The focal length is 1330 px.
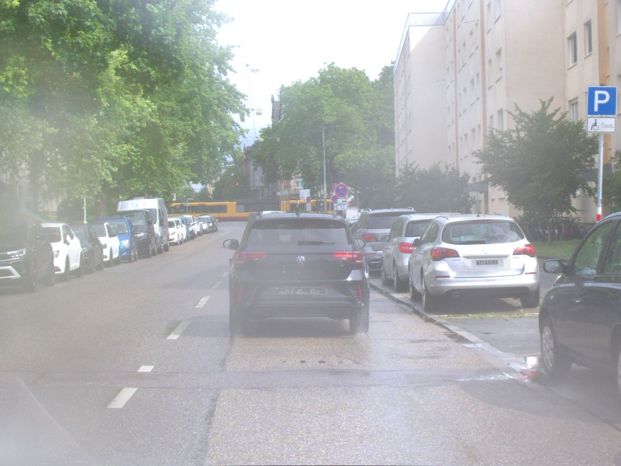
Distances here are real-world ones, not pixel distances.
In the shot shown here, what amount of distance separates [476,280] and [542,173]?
25.4 meters

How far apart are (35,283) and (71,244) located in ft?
16.9

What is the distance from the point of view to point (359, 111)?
5498 centimetres

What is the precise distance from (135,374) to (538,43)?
160 ft

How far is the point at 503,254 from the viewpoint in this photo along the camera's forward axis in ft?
65.1

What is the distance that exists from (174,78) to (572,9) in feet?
93.7

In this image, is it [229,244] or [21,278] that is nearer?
[229,244]

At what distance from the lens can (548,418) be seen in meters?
9.75

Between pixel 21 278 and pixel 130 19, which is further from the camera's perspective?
pixel 130 19

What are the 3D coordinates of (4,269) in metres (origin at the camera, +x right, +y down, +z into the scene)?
(-6.03, 0.71, 26.23)

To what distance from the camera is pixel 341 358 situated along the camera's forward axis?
14680mm

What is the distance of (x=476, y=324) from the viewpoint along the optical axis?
19890mm

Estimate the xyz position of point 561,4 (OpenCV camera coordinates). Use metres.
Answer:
(11.16, -10.10, 59.12)

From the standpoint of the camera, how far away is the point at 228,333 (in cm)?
1570

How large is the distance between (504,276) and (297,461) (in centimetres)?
1191

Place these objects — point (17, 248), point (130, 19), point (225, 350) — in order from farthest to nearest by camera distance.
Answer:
point (130, 19) > point (17, 248) > point (225, 350)

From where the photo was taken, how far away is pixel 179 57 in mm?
33164

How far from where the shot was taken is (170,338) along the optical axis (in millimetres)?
16270

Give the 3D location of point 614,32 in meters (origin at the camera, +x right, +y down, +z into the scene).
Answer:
(11.63, -7.63, 50.83)

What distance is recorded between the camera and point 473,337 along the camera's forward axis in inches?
649

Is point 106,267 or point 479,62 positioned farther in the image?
point 479,62

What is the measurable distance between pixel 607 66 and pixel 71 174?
81.3 feet

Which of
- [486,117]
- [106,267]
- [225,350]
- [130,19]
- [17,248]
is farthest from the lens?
[486,117]
